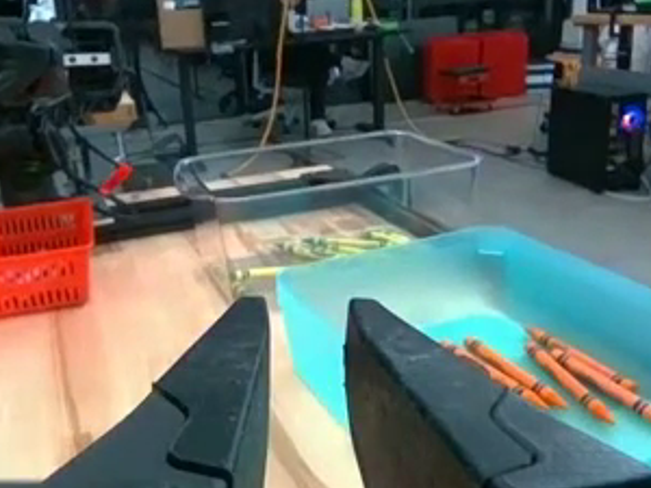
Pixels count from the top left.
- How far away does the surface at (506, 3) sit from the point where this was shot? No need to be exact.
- 5.6 m
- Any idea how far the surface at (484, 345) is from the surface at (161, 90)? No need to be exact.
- 4.1 m
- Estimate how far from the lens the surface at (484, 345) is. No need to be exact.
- 0.5 m
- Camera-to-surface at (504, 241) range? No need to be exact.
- 0.5 m
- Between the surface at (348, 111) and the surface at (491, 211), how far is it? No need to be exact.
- 2.2 m
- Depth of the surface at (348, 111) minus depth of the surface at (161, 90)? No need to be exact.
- 1.0 m
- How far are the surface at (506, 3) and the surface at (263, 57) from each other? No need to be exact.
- 2.2 m
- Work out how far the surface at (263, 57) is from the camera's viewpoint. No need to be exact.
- 4.4 m
